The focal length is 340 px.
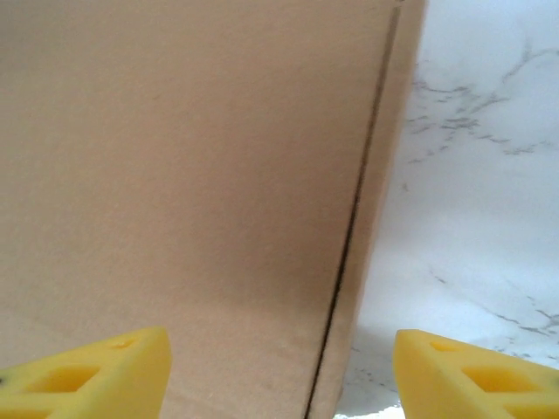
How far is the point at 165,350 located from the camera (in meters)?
0.092

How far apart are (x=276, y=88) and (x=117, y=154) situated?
8.0 cm

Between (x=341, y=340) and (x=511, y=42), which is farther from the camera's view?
(x=511, y=42)

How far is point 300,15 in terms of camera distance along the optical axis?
0.439 ft

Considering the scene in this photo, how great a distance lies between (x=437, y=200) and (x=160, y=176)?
126 millimetres

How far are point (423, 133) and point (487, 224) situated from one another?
5.0cm

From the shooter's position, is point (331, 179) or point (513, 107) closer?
point (331, 179)

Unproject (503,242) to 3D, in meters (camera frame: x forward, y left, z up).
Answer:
(0.149, -0.098, -0.013)

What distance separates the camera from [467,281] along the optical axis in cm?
15.4

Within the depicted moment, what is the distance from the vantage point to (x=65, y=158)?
16.7 centimetres

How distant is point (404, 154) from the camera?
0.164m

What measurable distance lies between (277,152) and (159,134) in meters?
0.056

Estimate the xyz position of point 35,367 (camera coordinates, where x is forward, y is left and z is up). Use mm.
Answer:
(68, 49, -31)

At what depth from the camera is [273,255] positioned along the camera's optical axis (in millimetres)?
131

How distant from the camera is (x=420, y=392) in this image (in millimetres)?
76

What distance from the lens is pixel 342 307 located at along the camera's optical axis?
123 mm

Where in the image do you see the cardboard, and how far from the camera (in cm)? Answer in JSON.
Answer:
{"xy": [193, 175], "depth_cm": 14.4}

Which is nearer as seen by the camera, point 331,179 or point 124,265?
point 331,179
